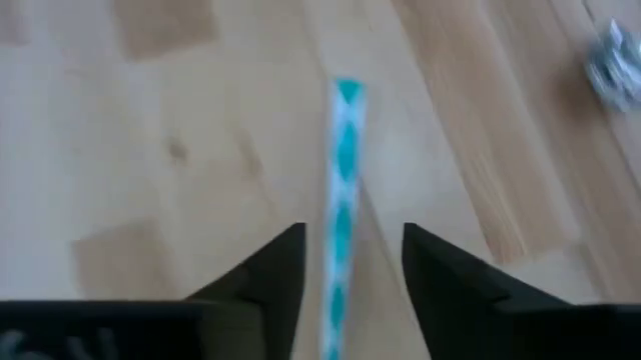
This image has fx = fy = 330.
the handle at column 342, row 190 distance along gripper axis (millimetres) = 39
